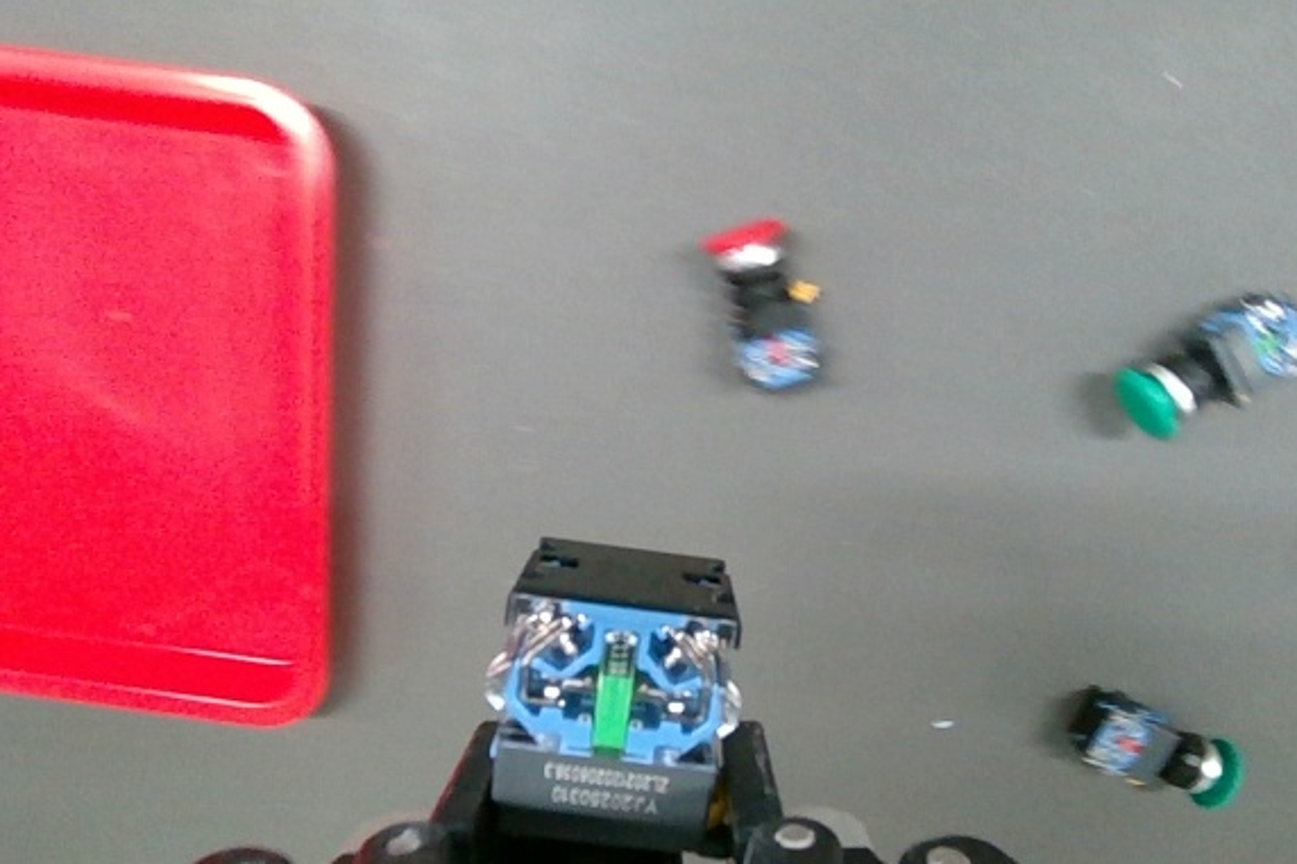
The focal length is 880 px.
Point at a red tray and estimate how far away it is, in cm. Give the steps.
Position in the image: (128, 357)
Edges: (141, 66), (141, 710)
Size in the image = 710 - 66 = 644 px
Actual size ≈ 33.4 cm
Distance from the camera = focal length × actual size / size in the image = 880 × 33.4 / 644 = 45.6 cm
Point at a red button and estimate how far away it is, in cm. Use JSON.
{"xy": [617, 697], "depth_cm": 13.1}
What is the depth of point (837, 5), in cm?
39.4
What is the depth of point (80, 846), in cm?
53.8
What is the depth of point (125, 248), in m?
0.439
